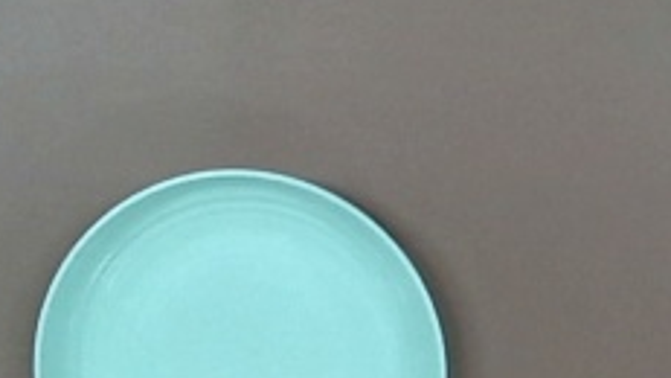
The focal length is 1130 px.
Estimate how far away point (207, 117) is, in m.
0.549
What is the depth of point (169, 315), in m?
0.557
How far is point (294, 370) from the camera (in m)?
0.561
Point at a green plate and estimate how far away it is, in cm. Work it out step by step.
Location: (236, 341)
Endpoints: (36, 372), (445, 372)
Size in the image = 445 − 36 = 409 px
True size ≈ 19.9 cm
Depth = focal length × true size ÷ size in the image = 1130 × 19.9 ÷ 409 = 55.0 cm
